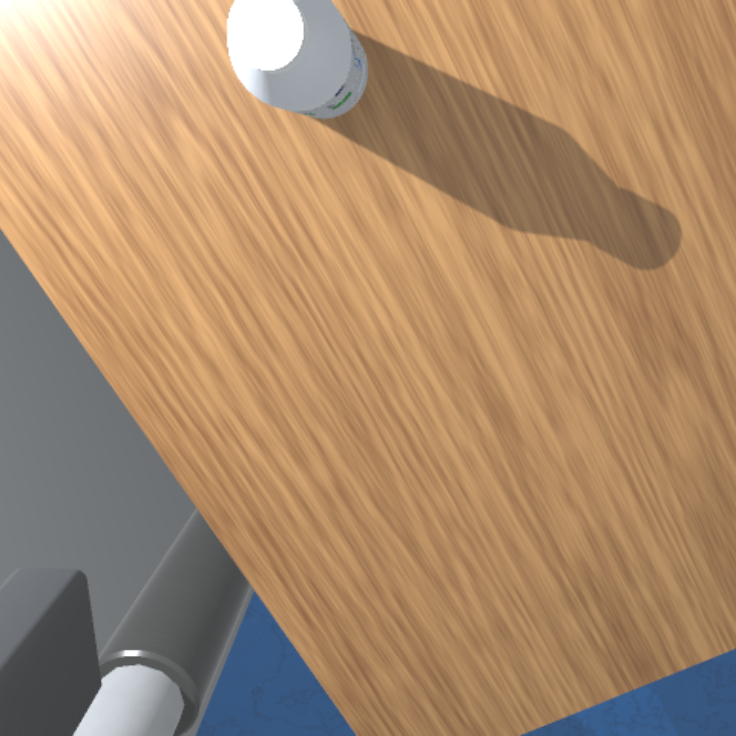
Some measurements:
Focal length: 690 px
<question>Relative to the gripper, how far over to the left or right is the bottle located at (298, 55)? Measure in centimetres. No need to be exact. Leave out the unit. Count right as positive.</question>
<answer>-6</answer>
<question>How far must you still advance to be level with the bottle located at (298, 55)? Measure in centimetres. No need to be exact. Leave out the unit.</question>
<answer>23</answer>
<question>What's the hand-relative offset to point (538, 175)? Measure in centimetres. No need to be exact. Leave out the unit. Use signs: + is right and up and forward.</question>
<answer>[6, 4, 37]</answer>
